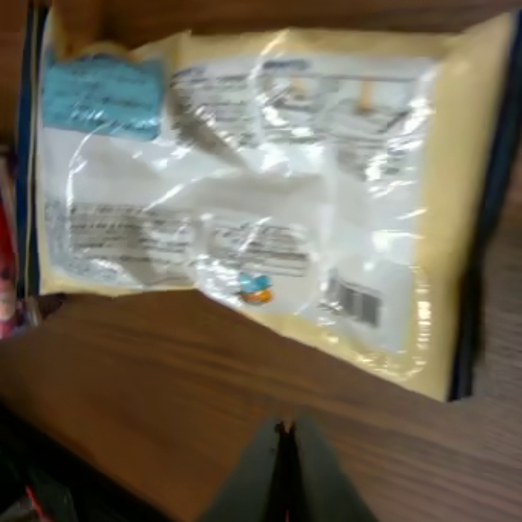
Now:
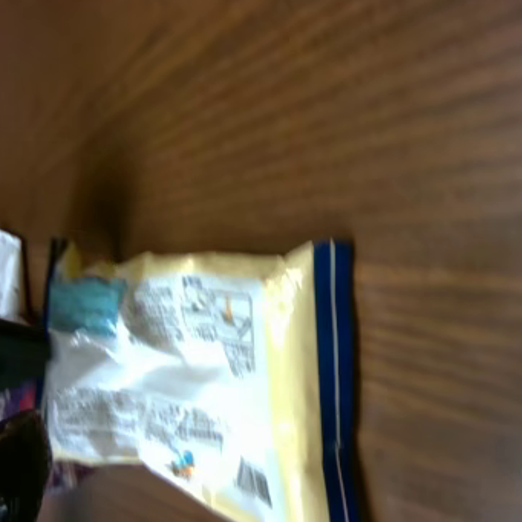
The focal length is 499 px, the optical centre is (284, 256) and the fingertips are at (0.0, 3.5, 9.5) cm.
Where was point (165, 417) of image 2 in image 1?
[234, 237]
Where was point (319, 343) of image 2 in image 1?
[493, 143]
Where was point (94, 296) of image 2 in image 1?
[121, 81]
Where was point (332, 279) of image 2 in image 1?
[519, 65]
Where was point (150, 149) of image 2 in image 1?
out of view
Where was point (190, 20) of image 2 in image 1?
out of view
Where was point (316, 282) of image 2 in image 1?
[508, 66]
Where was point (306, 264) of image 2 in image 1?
[495, 41]
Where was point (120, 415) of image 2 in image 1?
[159, 236]
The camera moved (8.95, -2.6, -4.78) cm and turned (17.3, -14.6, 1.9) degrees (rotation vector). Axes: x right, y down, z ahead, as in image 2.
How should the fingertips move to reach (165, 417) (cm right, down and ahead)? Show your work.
Same point in image 1: (234, 237)
Lens distortion: small
Corrected for the turn = (234, 237) rotated by (-17.3, 14.6, -1.9) degrees = (365, 392)
Disparity in x = 365 − 165 = 200 px
Pixels from centre = 365 − 284 = 81 px
Depth = (focal length × move right − pixels from centre × move ahead) ÷ disparity = (499 × 8.95 − 81 × (-4.78)) ÷ 200 = (4466.05 − (-387.18)) ÷ 200 = 4853.23 ÷ 200 = 24.3 cm
Right of the camera = (x − centre x) × depth ÷ focal length = (165 − 284) × 24.3 ÷ 499 = -5.8 cm
Down from the camera = (y − centre y) × depth ÷ focal length = (417 − 256) × 24.3 ÷ 499 = 7.8 cm
Offset = (right, down, depth) − fingertips = (-5.8, 7.8, 24.3) − (0.0, 3.5, 9.5) = (-5.8, 4.3, 14.8) cm
Between the fingers? no
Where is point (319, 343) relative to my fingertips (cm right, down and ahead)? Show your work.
Same point in image 1: (493, 143)
Lens distortion: small
Corrected for the turn = (493, 143) rotated by (-17.3, 14.6, -1.9) degrees = (654, 281)
Disparity in x = 654 − 319 = 335 px
Pixels from centre = 654 − 284 = 370 px
Depth = (focal length × move right − pixels from centre × move ahead) ÷ disparity = (499 × 8.95 − 370 × (-4.78)) ÷ 335 = (4466.05 − (-1768.6)) ÷ 335 = 6234.65 ÷ 335 = 18.6 cm
Right of the camera = (x − centre x) × depth ÷ focal length = (319 − 284) × 18.6 ÷ 499 = 1.3 cm
Down from the camera = (y − centre y) × depth ÷ focal length = (343 − 256) × 18.6 ÷ 499 = 3.2 cm
Offset = (right, down, depth) − fingertips = (1.3, 3.2, 18.6) − (0.0, 3.5, 9.5) = (1.3, -0.3, 9.1) cm
Between the fingers? no
